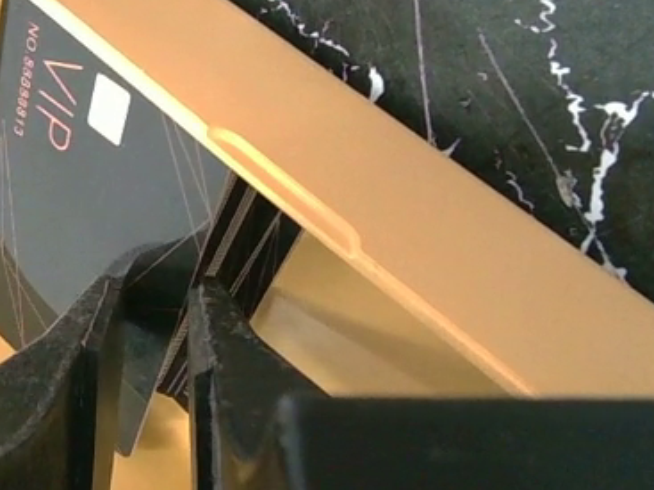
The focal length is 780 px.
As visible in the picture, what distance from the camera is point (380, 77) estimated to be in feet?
0.44

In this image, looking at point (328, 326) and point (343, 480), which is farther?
point (328, 326)

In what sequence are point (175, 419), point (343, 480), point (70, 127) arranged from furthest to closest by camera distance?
point (175, 419) > point (70, 127) > point (343, 480)

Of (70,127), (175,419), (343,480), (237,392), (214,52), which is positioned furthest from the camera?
(175,419)

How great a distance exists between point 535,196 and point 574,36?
0.03 metres

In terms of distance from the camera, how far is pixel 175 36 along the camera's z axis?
0.11 metres

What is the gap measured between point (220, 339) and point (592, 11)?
69 mm

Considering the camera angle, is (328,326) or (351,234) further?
(328,326)

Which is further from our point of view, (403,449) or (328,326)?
(328,326)

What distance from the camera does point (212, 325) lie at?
0.11 m

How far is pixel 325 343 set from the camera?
152 mm

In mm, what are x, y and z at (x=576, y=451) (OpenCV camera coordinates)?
(10, 9, 35)

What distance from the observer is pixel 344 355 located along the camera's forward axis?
151 millimetres

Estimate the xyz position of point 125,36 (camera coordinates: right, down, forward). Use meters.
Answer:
(-0.029, -0.030, 0.107)

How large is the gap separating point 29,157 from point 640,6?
110mm

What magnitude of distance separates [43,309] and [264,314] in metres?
0.05

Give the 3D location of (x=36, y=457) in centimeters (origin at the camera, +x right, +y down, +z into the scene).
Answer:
(-2.6, 1.9, 6.8)

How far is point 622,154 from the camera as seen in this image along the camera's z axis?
118 mm

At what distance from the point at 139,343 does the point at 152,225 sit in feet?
0.09

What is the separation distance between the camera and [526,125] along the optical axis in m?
0.12

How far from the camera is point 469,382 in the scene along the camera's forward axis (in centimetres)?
13.8

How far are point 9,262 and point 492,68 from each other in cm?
11.0

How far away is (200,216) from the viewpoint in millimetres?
132
